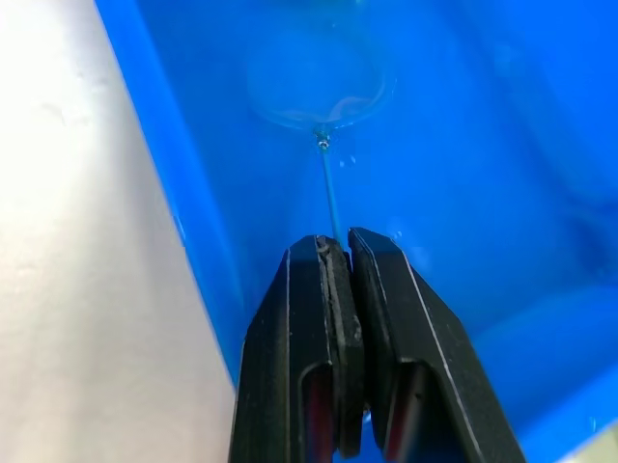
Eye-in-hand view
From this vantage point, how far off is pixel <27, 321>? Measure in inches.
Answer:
It's about 5.9in away.
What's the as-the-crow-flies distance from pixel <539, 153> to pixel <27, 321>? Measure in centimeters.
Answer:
It comes to 23.8cm.
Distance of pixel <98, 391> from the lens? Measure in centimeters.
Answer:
14.5cm or so.
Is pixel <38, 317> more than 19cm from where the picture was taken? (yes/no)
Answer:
no
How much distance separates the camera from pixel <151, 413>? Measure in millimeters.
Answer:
146mm from the camera.
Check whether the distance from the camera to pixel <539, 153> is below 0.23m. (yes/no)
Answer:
yes
